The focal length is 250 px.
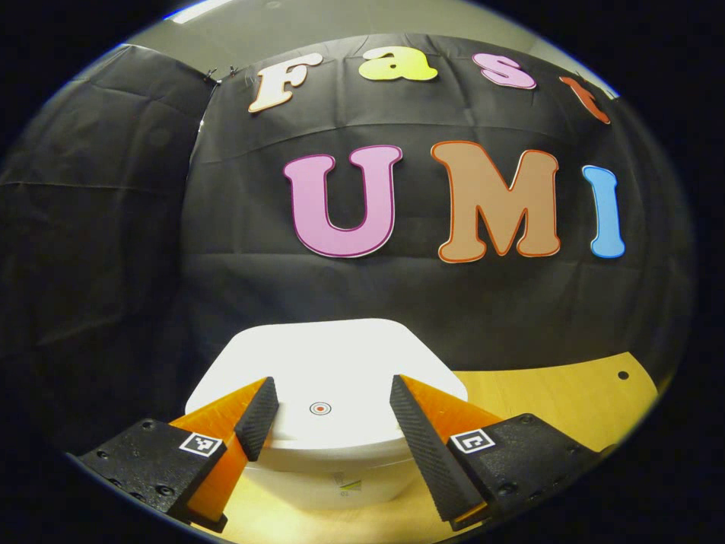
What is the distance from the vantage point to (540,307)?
47.1 centimetres

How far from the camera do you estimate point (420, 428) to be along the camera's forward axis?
0.089 meters

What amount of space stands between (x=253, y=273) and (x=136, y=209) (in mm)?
426

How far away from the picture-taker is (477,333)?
53.7cm

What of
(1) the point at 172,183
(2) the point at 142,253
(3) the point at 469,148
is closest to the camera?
(3) the point at 469,148

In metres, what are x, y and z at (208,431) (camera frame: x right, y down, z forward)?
(-0.066, 0.082, 0.068)

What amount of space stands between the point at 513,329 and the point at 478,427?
544 millimetres

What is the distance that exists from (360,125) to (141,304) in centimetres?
81.7

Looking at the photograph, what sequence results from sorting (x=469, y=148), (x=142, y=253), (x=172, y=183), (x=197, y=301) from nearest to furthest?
(x=469, y=148), (x=142, y=253), (x=172, y=183), (x=197, y=301)

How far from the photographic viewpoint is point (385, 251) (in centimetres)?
55.0

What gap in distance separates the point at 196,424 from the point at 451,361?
61.9 centimetres

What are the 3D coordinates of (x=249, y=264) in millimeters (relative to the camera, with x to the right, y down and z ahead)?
(-319, -25, 630)

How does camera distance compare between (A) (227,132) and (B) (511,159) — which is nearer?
(B) (511,159)

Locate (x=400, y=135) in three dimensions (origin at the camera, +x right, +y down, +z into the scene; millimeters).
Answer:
(99, -361, 478)

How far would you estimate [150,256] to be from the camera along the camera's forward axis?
498 millimetres

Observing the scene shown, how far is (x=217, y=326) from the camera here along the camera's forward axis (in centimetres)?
68.2

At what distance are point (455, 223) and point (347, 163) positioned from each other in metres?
0.296

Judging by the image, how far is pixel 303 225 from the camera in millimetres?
585

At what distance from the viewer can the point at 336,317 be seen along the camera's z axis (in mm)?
610

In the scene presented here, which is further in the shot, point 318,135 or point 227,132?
point 227,132

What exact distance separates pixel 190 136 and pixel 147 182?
0.296 meters

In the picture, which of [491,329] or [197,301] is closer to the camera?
[491,329]

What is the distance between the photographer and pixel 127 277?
0.409m
